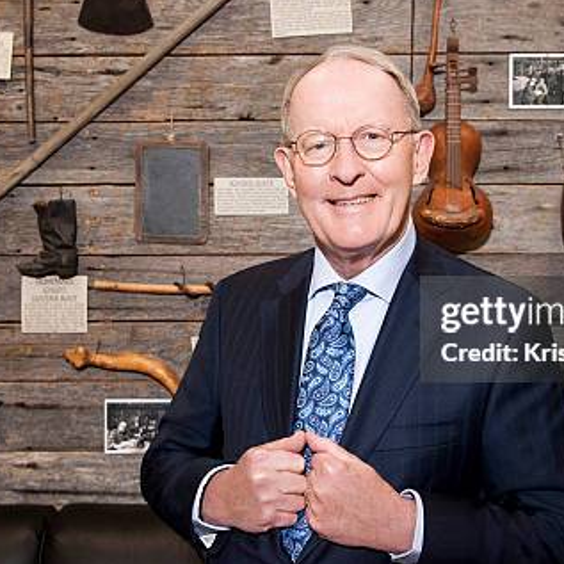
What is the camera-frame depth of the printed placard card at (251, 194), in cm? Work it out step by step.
Edge pixels: (213, 196), (289, 196)
True size across the line of sight ≈ 21.4 cm
Size in the image = 289 − 213 = 76 px
Focal length ≈ 920 px
Distance from the camera = focal length × true size ÷ size in the image = 920 × 21.4 ÷ 76 = 259.1 cm
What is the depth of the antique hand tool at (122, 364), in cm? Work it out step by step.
Edge pixels: (65, 351), (180, 382)
True size across the line of sight ≈ 32.7 cm
Size in the image = √((180 − 65)² + (382 − 351)²) = 119 px
Distance from the camera = focal length × true size ÷ size in the image = 920 × 32.7 ÷ 119 = 252.8 cm
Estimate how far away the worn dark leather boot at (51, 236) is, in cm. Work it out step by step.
Edge pixels: (61, 198), (61, 278)
True size across the line of sight ≈ 22.2 cm
Size in the image = 278 − 198 = 80 px
Distance from the camera = focal length × true size ÷ size in the image = 920 × 22.2 ÷ 80 = 255.3 cm
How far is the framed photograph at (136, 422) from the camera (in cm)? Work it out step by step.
Edge pixels: (103, 404), (170, 404)
True size across the line of sight ≈ 18.6 cm
Size in the image = 170 − 103 = 67 px
Distance from the camera = focal length × true size ÷ size in the image = 920 × 18.6 ÷ 67 = 255.4 cm
